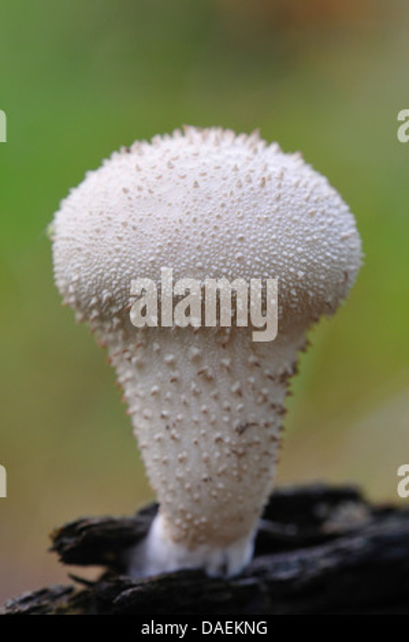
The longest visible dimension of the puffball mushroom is 55 millimeters.
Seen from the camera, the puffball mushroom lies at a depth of 131 millimeters.
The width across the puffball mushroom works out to 32 millimeters.
